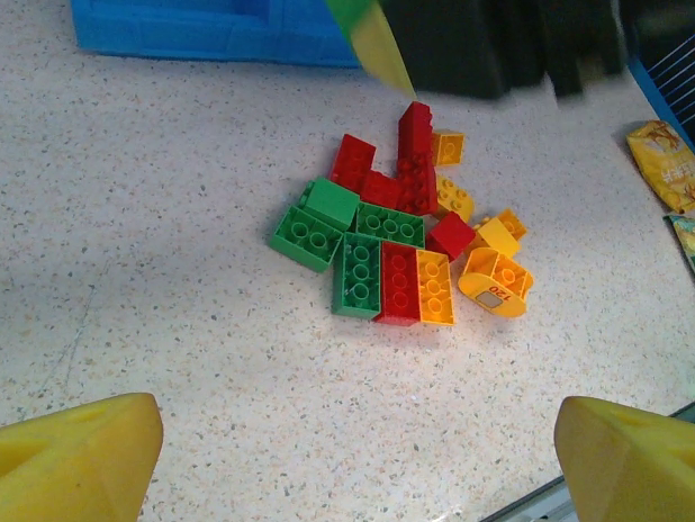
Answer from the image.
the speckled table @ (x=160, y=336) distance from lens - 29 cm.
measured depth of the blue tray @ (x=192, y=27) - 34 cm.
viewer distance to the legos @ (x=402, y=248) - 36 cm.
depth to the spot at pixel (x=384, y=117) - 45 cm.
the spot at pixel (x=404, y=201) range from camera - 39 cm.
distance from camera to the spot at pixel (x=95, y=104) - 34 cm.
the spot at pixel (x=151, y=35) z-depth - 33 cm.
